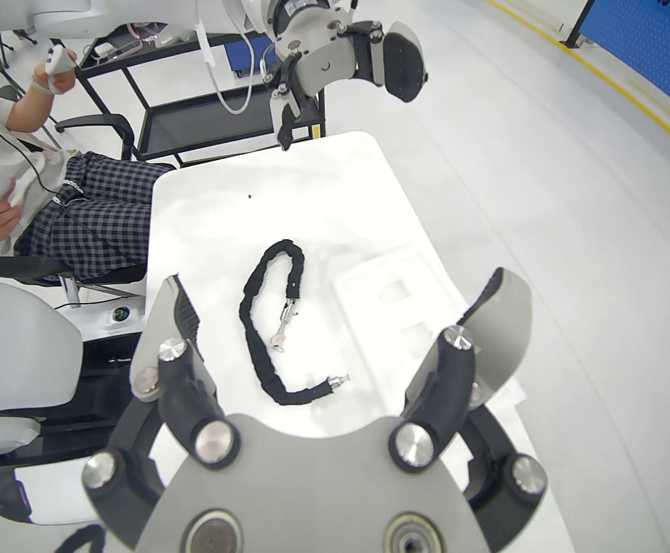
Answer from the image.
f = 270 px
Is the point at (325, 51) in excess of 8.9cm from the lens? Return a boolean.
True

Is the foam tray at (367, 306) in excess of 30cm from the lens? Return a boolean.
True

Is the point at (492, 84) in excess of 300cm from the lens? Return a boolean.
False

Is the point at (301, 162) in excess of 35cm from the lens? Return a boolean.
True

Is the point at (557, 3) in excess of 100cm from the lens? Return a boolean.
True

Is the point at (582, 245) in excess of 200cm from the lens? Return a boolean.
False

